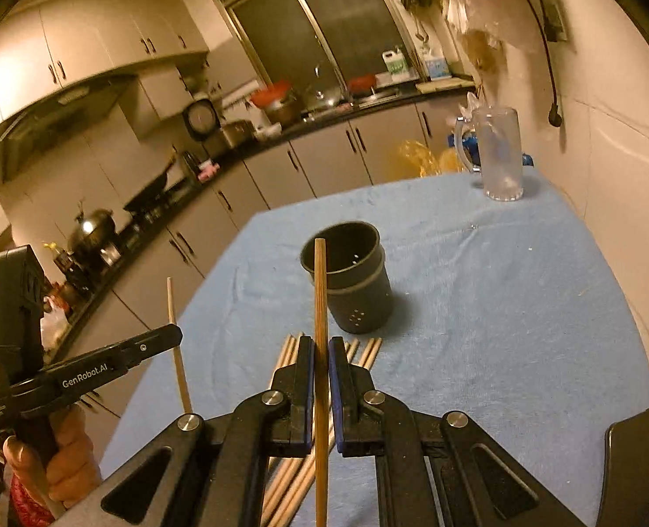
the spot at pixel (x=528, y=397) distance from lens: 0.162 m
closest to lens, the spot at pixel (x=187, y=113) or the spot at pixel (x=510, y=307): the spot at pixel (x=510, y=307)
more distant of the spot at pixel (x=152, y=205) / the spot at pixel (x=393, y=493): the spot at pixel (x=152, y=205)
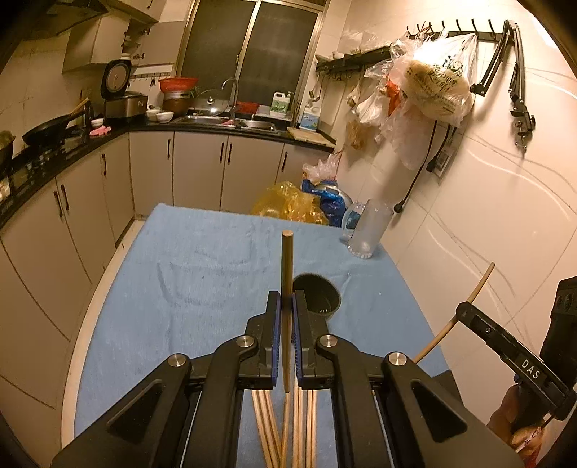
the spot at pixel (x=164, y=336) distance from lens: 0.294 m
closest to lens, the spot at pixel (x=204, y=262) or the spot at pixel (x=101, y=242): the spot at pixel (x=204, y=262)
more distant of the spot at pixel (x=410, y=335) / the spot at pixel (x=387, y=196): the spot at pixel (x=387, y=196)
